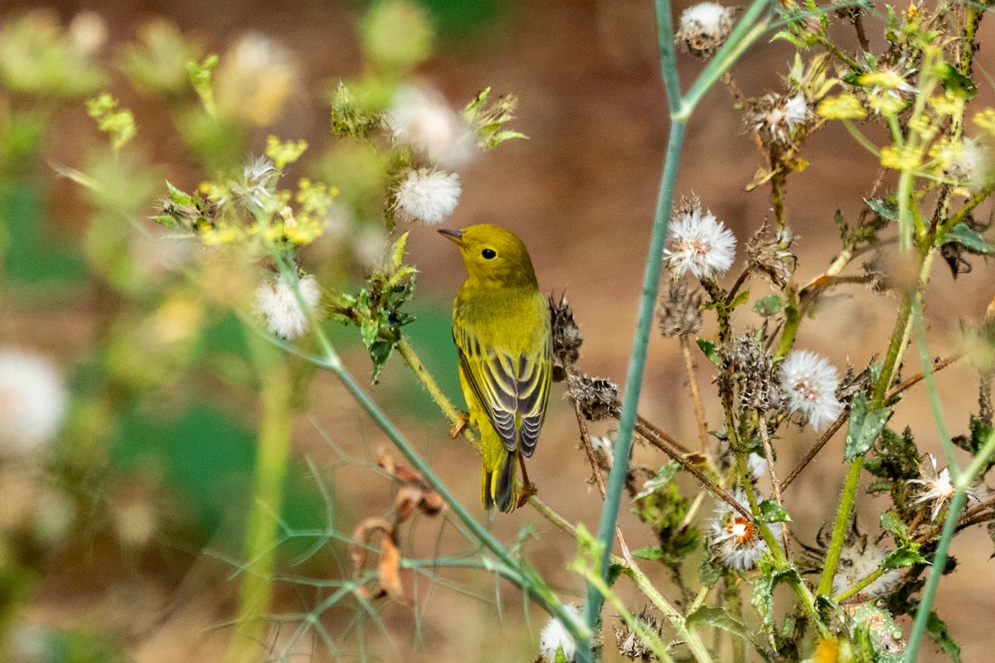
> Is the yellow warbler more than 300 mm from where the picture was taken? (yes/no)
yes
> Which object lies further away from the lens, the surface at [56, 77] or the surface at [480, 347]?
the surface at [480, 347]
> Using depth, how far is the yellow warbler located at [501, 353] from the surface at [416, 36]?
~250 mm
> How far does the surface at [416, 36] lie from the point of view of this shot?
~349 mm
> Distance of the surface at [56, 77] relative to the surface at [480, 347]?
~281 mm
> Checking: how far is the surface at [435, 149] from my camera right now?
~415 mm
